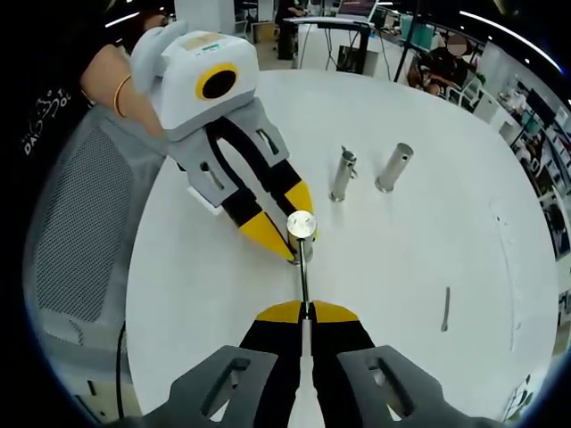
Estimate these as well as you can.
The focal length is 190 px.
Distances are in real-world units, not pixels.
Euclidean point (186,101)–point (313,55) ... 78.7 inches
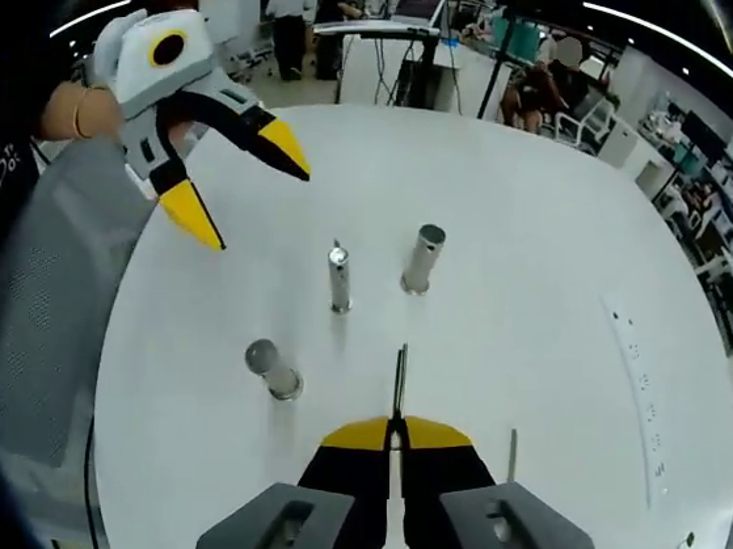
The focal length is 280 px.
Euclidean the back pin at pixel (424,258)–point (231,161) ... 12.6 inches
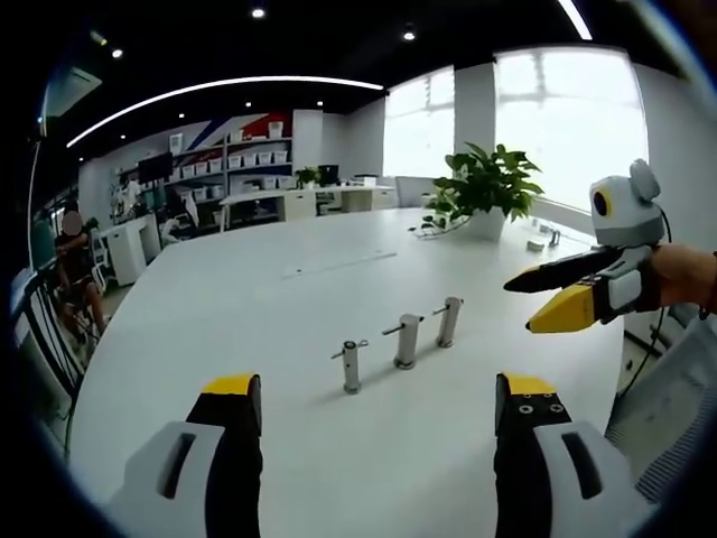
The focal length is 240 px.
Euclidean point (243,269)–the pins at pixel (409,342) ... 17.9 inches
